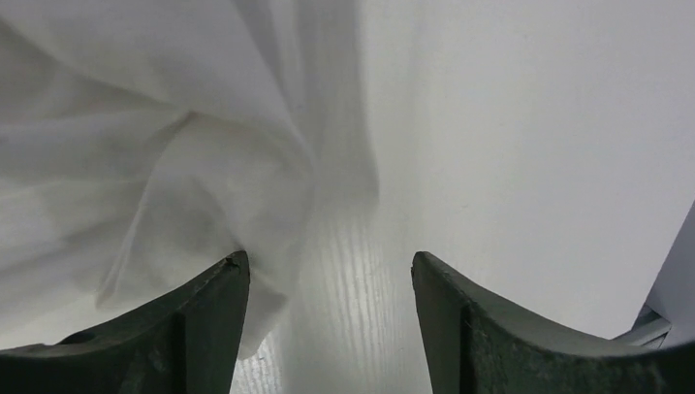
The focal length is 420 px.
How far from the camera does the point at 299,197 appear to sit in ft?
0.520

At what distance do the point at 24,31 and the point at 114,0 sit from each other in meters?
0.023

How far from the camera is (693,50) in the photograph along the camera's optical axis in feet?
0.714

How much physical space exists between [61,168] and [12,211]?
0.066 feet

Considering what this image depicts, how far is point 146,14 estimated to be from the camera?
111 millimetres

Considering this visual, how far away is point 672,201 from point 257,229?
0.925 feet

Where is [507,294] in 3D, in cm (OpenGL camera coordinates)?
(9.8, -6.0, -25.9)

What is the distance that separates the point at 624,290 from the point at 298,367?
10.40 inches

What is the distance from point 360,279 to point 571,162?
0.411ft

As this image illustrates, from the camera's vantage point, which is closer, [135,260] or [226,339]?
[226,339]

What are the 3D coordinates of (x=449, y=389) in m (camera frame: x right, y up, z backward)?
(0.025, -0.047, -0.102)

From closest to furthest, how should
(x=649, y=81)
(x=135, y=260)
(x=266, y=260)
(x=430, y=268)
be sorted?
(x=430, y=268) → (x=135, y=260) → (x=266, y=260) → (x=649, y=81)

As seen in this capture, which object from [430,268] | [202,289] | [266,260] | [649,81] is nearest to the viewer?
[202,289]

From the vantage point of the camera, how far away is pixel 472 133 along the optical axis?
183 mm

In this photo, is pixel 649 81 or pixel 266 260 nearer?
pixel 266 260

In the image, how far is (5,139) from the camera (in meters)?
0.113

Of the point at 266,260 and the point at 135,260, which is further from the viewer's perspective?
the point at 266,260

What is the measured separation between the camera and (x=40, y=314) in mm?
140

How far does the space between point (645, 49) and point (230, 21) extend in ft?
0.630

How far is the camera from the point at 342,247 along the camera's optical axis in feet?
0.603

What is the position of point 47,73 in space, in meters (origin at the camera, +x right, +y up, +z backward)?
(-0.081, 0.034, -0.111)

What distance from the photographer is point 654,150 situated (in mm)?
247

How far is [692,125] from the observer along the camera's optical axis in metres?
0.250
